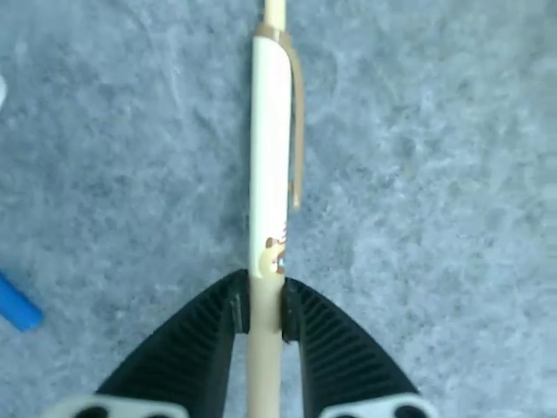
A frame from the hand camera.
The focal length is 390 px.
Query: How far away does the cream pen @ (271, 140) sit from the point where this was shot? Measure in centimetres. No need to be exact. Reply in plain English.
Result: From where the picture was taken, the cream pen @ (271, 140) is about 11 cm away.
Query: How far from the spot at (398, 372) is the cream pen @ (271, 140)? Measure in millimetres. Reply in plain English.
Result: The distance of the cream pen @ (271, 140) from the spot at (398, 372) is about 65 mm.
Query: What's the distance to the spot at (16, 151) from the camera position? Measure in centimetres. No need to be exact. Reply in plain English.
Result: In camera coordinates, the spot at (16, 151) has a depth of 12 cm.
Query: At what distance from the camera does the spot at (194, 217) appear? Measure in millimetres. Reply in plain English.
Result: The range from the camera to the spot at (194, 217) is 129 mm.
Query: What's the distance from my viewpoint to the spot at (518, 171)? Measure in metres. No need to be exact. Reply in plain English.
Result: From the lens, the spot at (518, 171) is about 0.12 m away.
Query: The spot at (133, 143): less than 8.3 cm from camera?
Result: Nope
